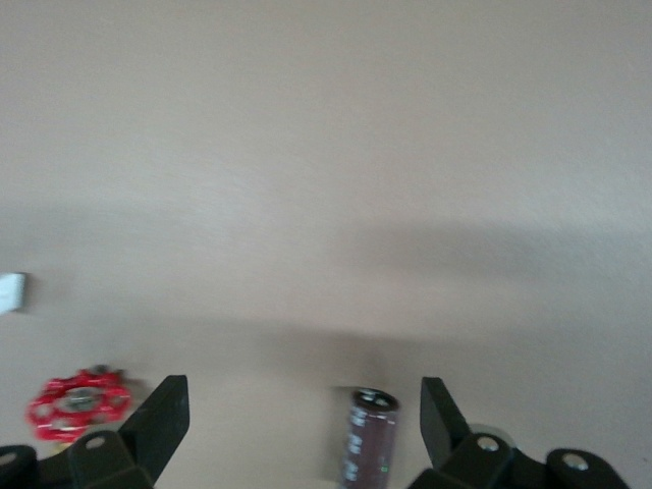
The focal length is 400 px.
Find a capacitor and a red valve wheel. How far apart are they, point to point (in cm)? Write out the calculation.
Capacitor: at (369, 439), depth ≈ 23.0 cm
Red valve wheel: at (78, 399), depth ≈ 23.2 cm
Gap across the image ≈ 17.3 cm
Depth gap = 23.2 − 23.0 = 0.2 cm
Straight-line distance = √(gap across the image² + depth gap²) = √(17.3² + 0.2²) = 17.3 cm
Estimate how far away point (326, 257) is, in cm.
24.9
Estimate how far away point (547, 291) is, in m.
0.242
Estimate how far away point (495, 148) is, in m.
0.239
